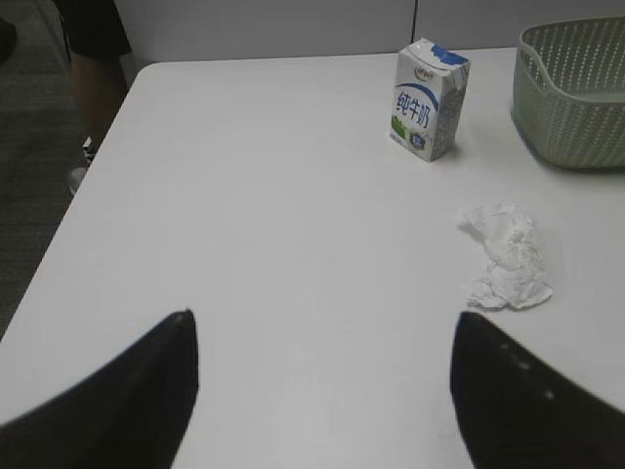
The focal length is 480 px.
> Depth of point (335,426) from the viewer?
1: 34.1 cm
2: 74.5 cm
1: 34.1 cm
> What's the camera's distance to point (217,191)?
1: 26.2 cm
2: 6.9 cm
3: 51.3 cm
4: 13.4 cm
3: 51.3 cm
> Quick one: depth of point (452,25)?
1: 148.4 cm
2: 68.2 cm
2: 68.2 cm
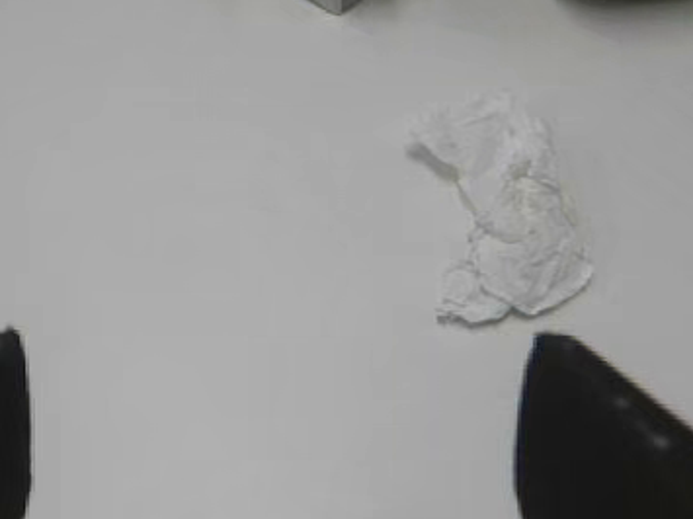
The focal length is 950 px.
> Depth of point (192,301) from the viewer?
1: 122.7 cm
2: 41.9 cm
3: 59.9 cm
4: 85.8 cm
2: 41.9 cm
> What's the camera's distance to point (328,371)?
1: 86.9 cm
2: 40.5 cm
2: 40.5 cm
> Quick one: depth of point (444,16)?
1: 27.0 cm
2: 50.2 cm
2: 50.2 cm
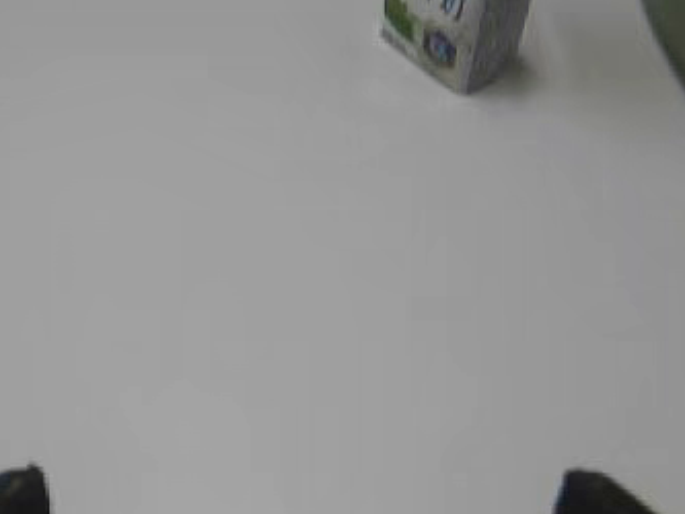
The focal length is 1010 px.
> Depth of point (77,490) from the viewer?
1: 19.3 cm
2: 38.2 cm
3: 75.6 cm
2: 38.2 cm
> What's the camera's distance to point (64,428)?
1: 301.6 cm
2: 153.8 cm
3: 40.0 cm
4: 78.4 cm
3: 40.0 cm
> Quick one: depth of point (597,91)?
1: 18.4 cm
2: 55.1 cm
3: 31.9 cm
2: 55.1 cm
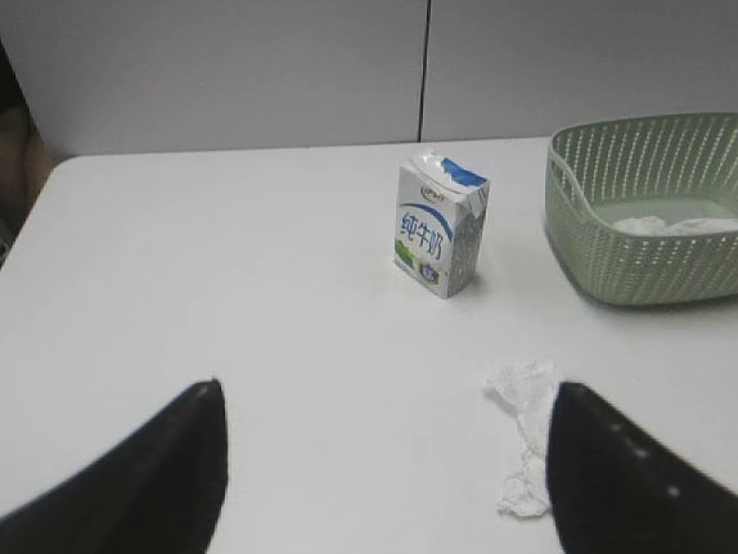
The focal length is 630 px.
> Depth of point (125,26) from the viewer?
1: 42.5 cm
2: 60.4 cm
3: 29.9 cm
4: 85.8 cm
2: 60.4 cm
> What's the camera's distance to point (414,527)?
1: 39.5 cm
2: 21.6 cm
1: 39.5 cm
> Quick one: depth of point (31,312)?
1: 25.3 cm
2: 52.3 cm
2: 52.3 cm
